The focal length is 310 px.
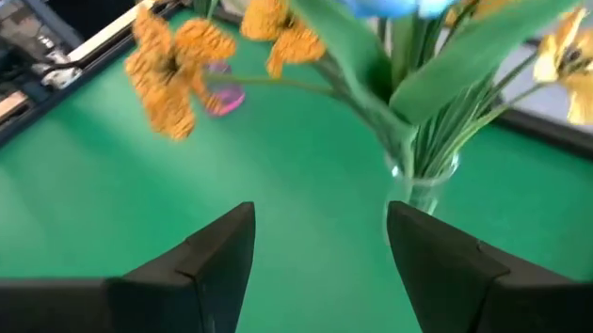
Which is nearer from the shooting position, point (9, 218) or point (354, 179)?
point (354, 179)

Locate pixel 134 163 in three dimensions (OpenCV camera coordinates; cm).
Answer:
(-26.1, -0.5, 48.7)

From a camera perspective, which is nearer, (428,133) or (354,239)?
(428,133)

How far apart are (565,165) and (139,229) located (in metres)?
0.509

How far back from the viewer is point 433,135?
0.182 metres

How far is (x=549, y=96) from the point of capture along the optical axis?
1.136ft

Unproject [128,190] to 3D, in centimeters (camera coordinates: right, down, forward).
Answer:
(-25.4, 3.6, 45.8)

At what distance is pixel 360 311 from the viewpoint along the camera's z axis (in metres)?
0.292

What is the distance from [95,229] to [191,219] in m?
0.157

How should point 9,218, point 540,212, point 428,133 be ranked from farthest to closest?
point 9,218, point 540,212, point 428,133

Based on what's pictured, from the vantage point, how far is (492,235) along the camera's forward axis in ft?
0.971

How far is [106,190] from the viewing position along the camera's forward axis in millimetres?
471

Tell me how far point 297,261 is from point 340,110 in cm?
21.6

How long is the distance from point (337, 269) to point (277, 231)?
0.271 feet

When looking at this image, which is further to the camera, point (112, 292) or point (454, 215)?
point (454, 215)

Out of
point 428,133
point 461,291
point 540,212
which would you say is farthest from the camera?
point 540,212

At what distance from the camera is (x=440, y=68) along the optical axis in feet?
0.446

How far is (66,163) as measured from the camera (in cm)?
53.5

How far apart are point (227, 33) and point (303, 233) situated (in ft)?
1.558

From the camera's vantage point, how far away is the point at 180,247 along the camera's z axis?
0.070 m

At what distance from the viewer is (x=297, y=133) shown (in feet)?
1.412

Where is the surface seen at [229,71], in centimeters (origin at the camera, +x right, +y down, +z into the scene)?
(-10.2, -14.5, 46.0)

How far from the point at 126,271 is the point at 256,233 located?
0.579ft
